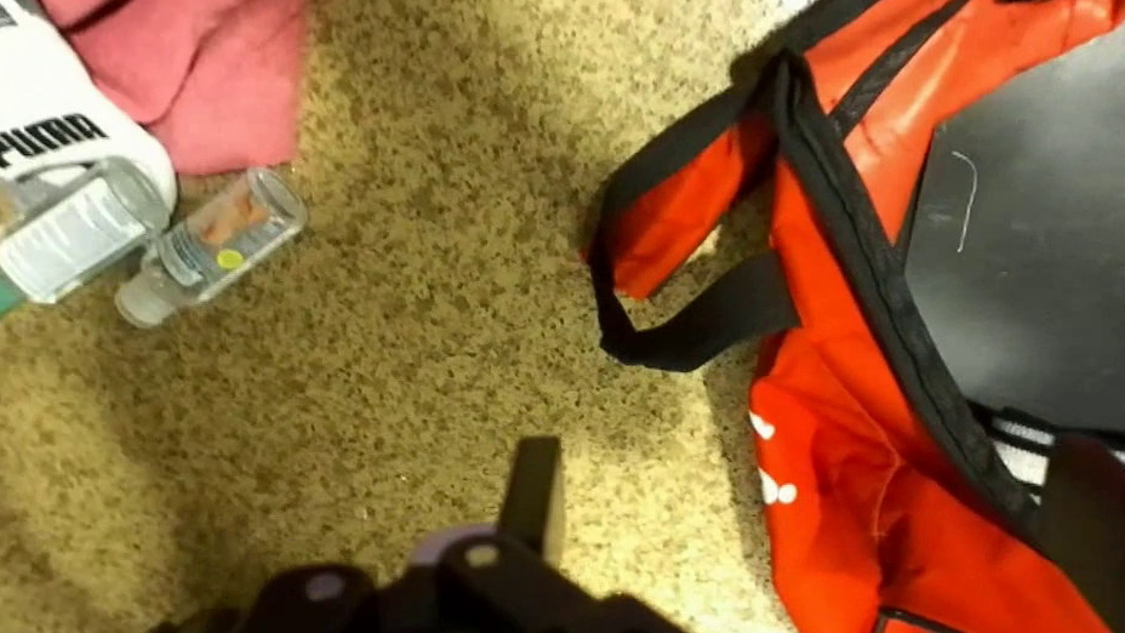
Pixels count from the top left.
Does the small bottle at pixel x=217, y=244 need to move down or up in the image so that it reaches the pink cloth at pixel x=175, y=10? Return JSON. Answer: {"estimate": "up"}
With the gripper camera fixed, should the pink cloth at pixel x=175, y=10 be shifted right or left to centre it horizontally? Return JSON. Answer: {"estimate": "right"}
